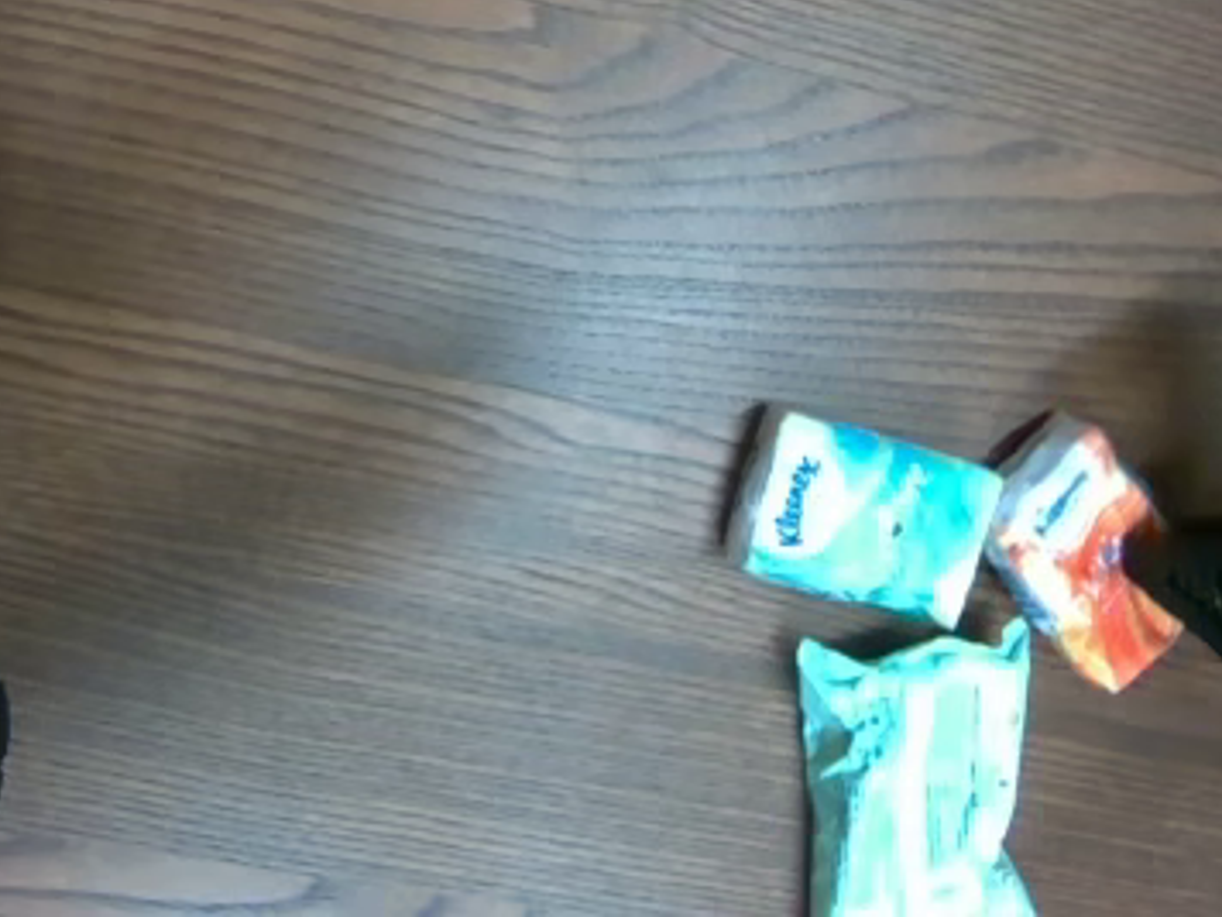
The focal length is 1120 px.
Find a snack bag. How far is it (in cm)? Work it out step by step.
Position in the image: (1072, 499)
Edge pixels: (1013, 454), (1161, 652)
Size in the image = √((1161 - 1013)² + (652 - 454)²) = 247 px
Actual size ≈ 8.0 cm
Distance = focal length × actual size / size in the image = 1120 × 8.0 / 247 = 36.3 cm
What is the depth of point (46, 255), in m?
0.337
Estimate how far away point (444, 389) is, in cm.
35.4
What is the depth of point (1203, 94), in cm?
39.3
